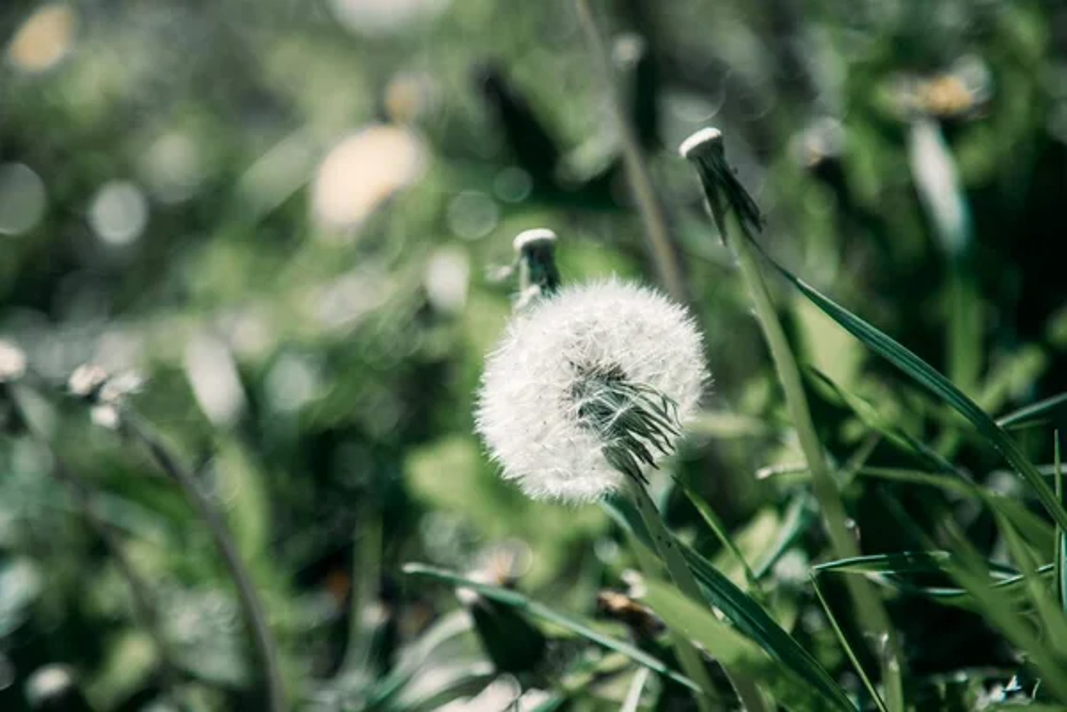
Pick the farther one: the sunlit grass blade at (550, 618) or pixel (961, 107).
Answer:
pixel (961, 107)
What's the distance from my viewpoint to pixel (518, 467)? (in inches) Roughly is fine.
Answer:
9
Is it more than 5.6 inches from the camera to the dandelion seed? Return a boolean.
Answer:
True
Of pixel (2, 595) and pixel (710, 162), which is a longer way from the camera?
Answer:
pixel (2, 595)
Determine the distance from the dandelion seed at (589, 388) to the sunlit grass blade at (550, 618). (in inches) Roughly is fine.
Answer:
2
